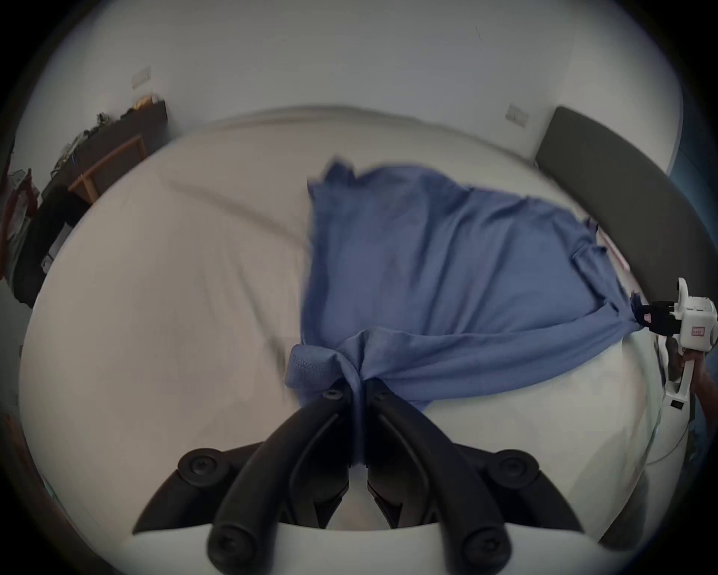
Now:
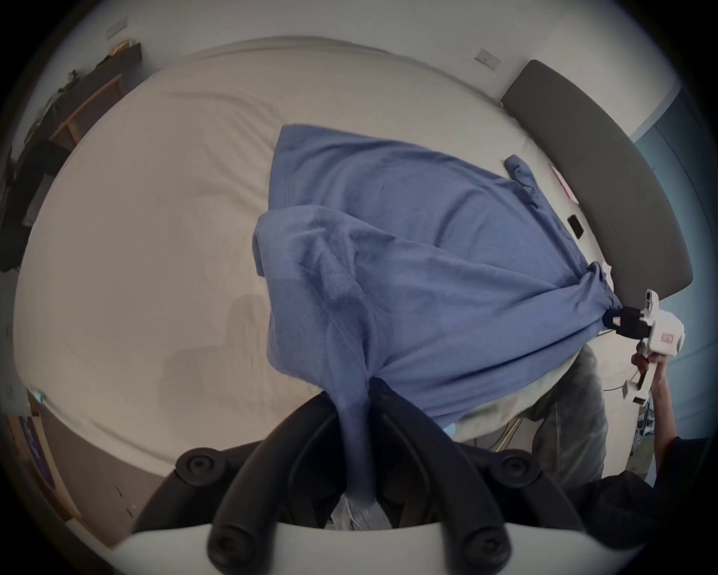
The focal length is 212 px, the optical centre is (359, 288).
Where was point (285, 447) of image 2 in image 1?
on the gripper
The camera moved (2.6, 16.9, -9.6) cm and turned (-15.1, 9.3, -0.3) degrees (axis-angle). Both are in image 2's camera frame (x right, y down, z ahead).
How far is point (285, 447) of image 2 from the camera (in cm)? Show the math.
Match in image 1: it moves with the camera, so can't triangulate
Estimated depth ≈ 5.2 cm
